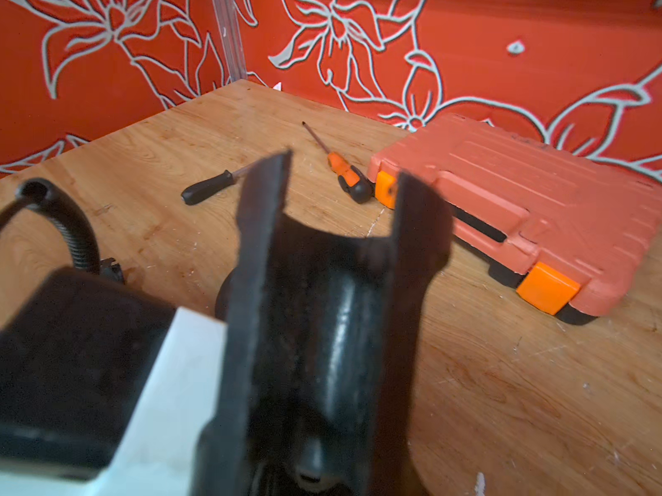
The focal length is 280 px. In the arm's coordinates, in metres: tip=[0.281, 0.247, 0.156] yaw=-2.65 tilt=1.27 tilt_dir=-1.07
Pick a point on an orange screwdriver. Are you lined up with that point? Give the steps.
Orange screwdriver: pixel (354, 182)
Spot straight below the gripper: (325, 477)
Error right in the picture ≈ 0.041 m
Error up in the picture ≈ 0.283 m
Picture right, in the arm's axes = (cos(yaw), sin(yaw)) = (cos(-2.65), sin(-2.65)) = (-0.882, -0.472)
Picture up, in the arm's axes = (-sin(yaw), cos(yaw)) = (0.472, -0.882)
Move = error right × picture right + error up × picture up = 0.041 × (-0.882, -0.472) + 0.283 × (0.472, -0.882) = (0.097, -0.269) m
Target = tip + move = (0.281, 0.247) + (0.097, -0.269) = (0.378, -0.022) m
Length of the move = √(0.097² + (-0.269)²) = 0.286 m
Lined up (within 0.02 m)? 0.286 ≥ 0.02, so no
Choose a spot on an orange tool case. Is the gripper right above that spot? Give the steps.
Orange tool case: pixel (561, 217)
Spot straight below the gripper: (325, 477)
Error right in the picture ≈ 0.236 m
Error up in the picture ≈ 0.183 m
Picture right, in the arm's axes = (cos(yaw), sin(yaw)) = (cos(-2.65), sin(-2.65)) = (-0.882, -0.472)
Picture up, in the arm's axes = (-sin(yaw), cos(yaw)) = (0.472, -0.882)
Move = error right × picture right + error up × picture up = 0.236 × (-0.882, -0.472) + 0.183 × (0.472, -0.882) = (-0.122, -0.273) m
Target = tip + move = (0.281, 0.247) + (-0.122, -0.273) = (0.159, -0.026) m
Length of the move = √((-0.122)² + (-0.273)²) = 0.299 m
Lined up (within 0.02 m)? 0.299 ≥ 0.02, so no
